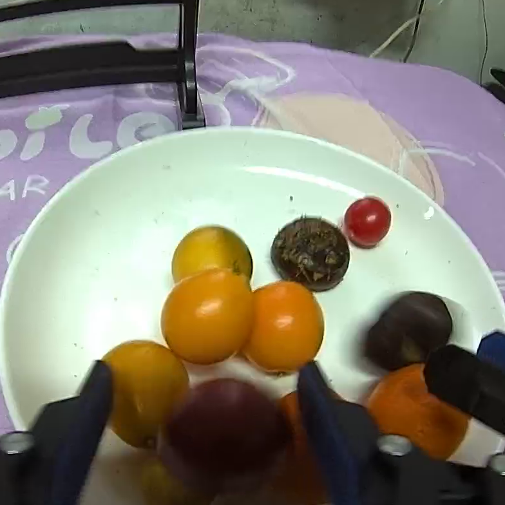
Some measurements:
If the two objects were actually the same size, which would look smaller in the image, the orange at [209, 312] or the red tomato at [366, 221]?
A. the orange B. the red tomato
B.
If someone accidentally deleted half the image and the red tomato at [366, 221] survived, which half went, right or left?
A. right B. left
B.
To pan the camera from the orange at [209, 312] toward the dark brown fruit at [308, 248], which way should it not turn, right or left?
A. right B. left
B.
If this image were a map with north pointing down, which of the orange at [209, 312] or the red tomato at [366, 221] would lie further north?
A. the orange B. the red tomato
A.
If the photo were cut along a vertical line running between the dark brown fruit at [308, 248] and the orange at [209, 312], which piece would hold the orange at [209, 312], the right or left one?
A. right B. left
B.
